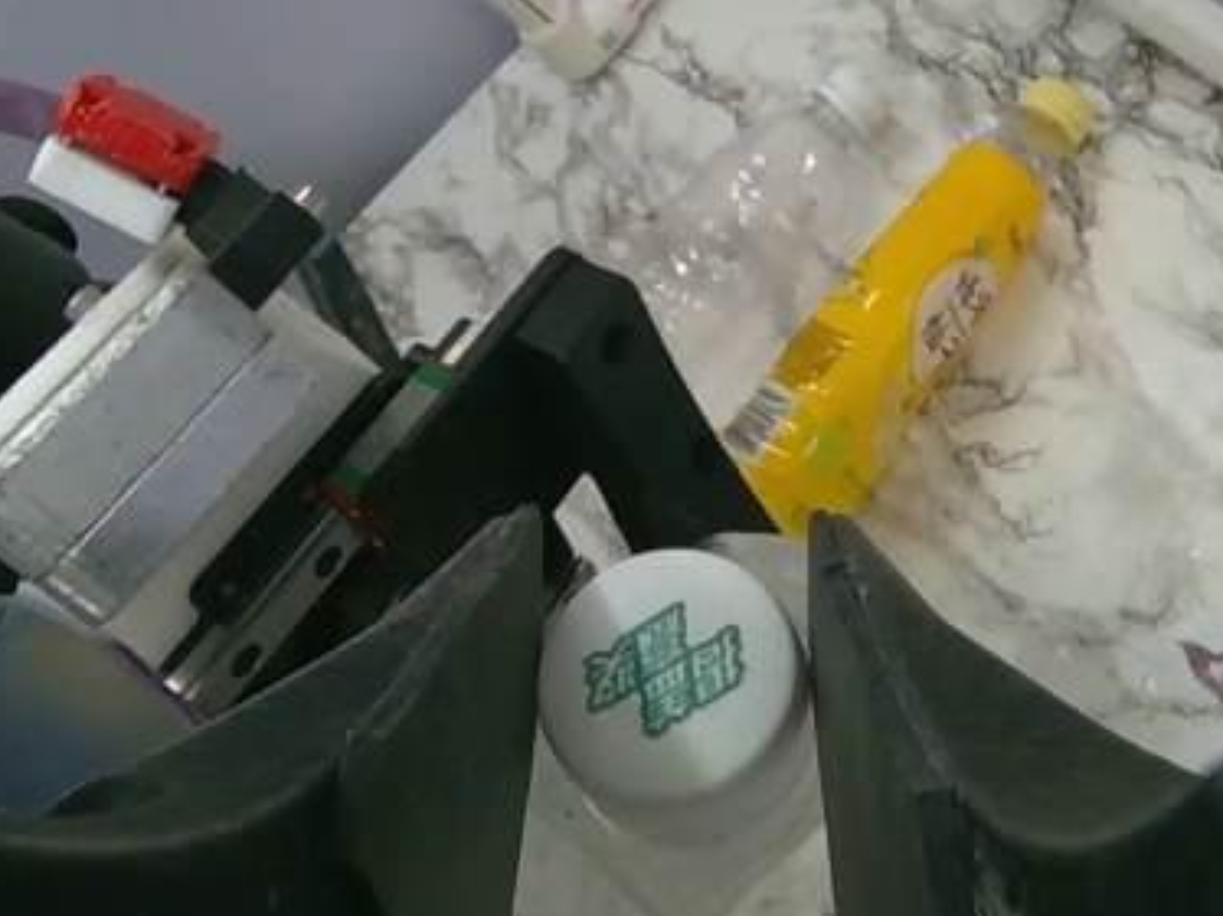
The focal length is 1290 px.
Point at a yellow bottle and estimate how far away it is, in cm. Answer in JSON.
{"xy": [819, 430], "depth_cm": 46.6}
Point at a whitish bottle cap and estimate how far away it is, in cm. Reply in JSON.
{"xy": [671, 672], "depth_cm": 13.7}
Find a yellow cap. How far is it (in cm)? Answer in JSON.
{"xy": [1057, 119], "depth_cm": 51.3}
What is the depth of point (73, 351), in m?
0.156
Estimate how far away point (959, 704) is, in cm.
8.7
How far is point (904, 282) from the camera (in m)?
0.478
